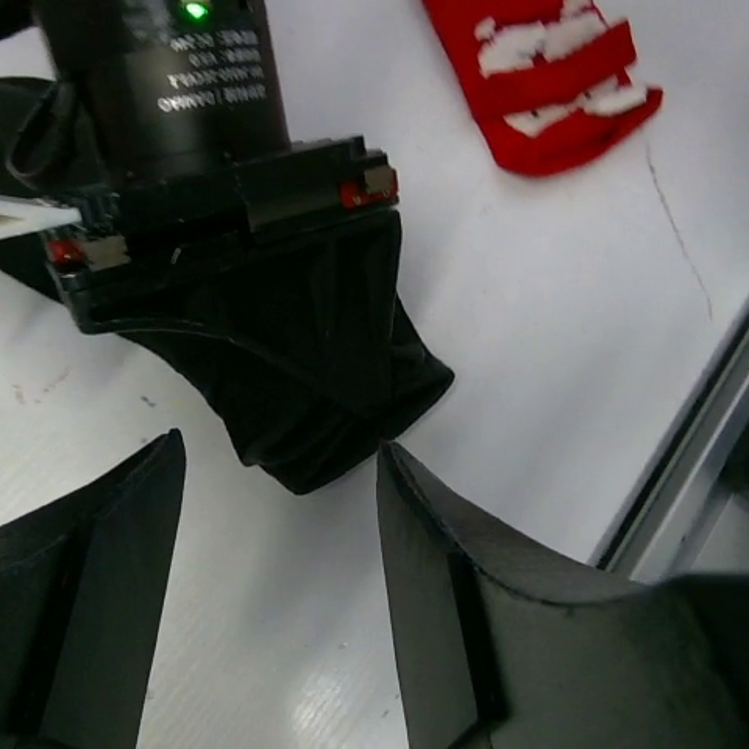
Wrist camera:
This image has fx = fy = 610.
<question>Which lateral direction should the end effector move to get clear of the red sock seen at (542, 66)?
(A) right (B) left</question>
<answer>(B) left</answer>
<question>With the red sock seen at (542, 66) as reference, pick right or left: where is the soft black fabric sock seen at (298, 344) in the image?
(A) right (B) left</question>
<answer>(B) left</answer>
